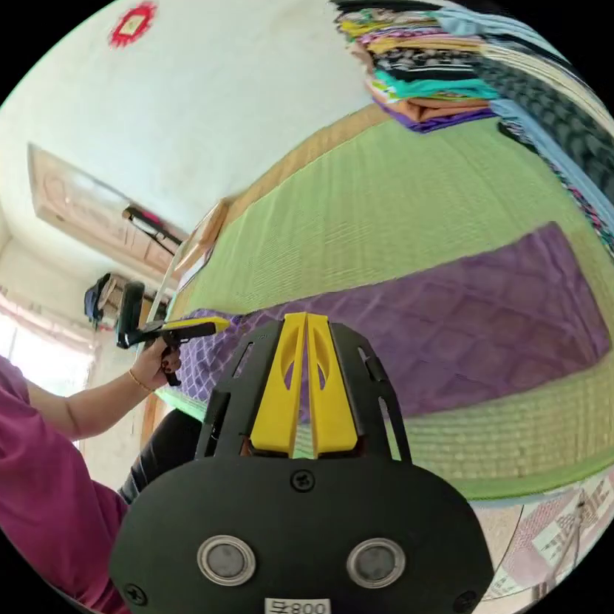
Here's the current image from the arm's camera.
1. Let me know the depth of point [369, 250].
Roughly 33.5 cm.
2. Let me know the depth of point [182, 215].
Roughly 135.0 cm.
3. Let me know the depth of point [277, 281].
Roughly 47.0 cm.
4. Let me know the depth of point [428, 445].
Roughly 16.8 cm.
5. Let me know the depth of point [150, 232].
Roughly 141.0 cm.
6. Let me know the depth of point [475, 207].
Roughly 23.3 cm.
